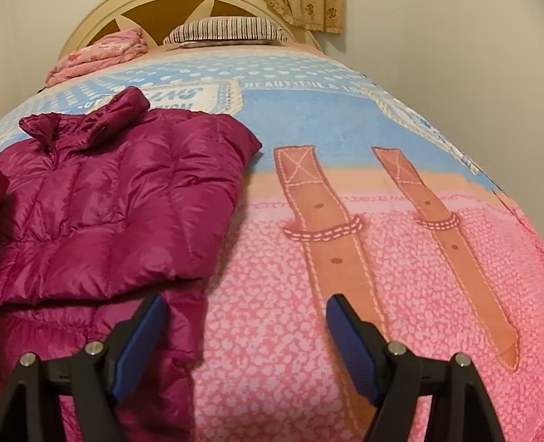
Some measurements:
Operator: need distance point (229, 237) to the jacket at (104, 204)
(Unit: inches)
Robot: 3.8
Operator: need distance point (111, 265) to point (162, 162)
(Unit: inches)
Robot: 3.7
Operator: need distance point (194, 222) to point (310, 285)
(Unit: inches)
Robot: 3.0
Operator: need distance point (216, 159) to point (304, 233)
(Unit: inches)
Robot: 3.2
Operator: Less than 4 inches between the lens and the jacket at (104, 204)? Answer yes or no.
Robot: no
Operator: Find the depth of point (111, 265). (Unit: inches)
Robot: 4.5
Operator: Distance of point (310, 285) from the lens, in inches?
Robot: 5.8
